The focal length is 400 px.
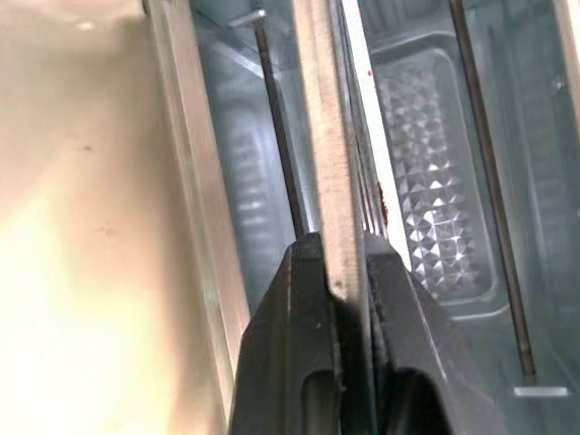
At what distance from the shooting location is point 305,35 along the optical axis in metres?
0.064

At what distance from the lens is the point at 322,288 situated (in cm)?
6.7

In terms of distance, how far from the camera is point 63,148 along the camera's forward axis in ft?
0.511

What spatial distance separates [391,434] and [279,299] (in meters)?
0.026

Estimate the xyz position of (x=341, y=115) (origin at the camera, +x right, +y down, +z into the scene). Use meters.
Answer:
(0.008, -0.016, 0.063)

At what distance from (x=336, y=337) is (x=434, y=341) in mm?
15

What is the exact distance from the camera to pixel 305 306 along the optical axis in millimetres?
64

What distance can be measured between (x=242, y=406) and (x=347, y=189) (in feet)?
0.115

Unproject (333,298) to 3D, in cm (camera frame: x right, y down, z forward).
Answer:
(0.7, 1.3, 6.5)

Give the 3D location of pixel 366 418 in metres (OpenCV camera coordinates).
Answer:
(0.012, 0.031, 0.062)

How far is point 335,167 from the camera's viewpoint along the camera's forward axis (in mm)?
64

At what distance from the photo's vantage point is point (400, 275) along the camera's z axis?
6.9 centimetres

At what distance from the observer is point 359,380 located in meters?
0.062

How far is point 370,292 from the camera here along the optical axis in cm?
6.5

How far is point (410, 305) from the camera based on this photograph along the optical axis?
0.208 feet

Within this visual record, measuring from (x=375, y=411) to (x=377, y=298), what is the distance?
0.055 feet

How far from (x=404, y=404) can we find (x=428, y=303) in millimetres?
16
